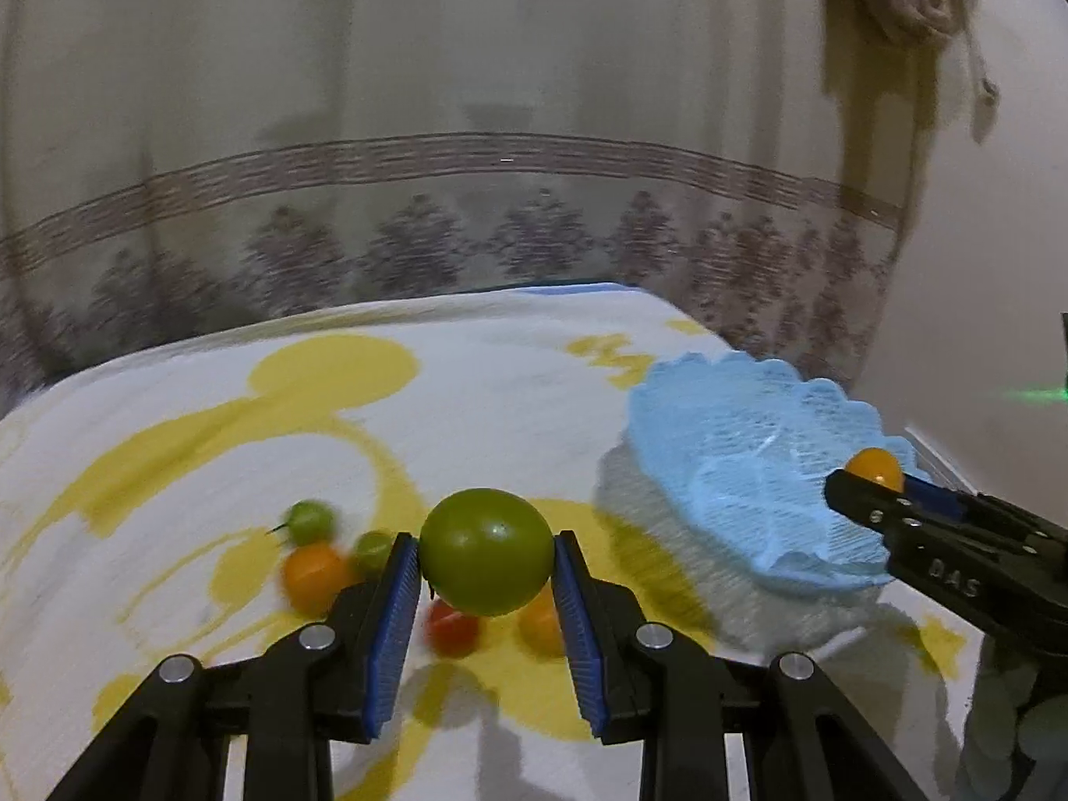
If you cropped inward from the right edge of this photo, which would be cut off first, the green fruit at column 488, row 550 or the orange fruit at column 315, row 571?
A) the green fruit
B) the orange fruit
A
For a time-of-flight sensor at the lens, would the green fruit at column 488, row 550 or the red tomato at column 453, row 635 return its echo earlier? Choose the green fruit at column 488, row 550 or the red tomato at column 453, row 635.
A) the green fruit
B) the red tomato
A
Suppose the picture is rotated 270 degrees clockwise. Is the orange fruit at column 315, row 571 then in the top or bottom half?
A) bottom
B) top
A
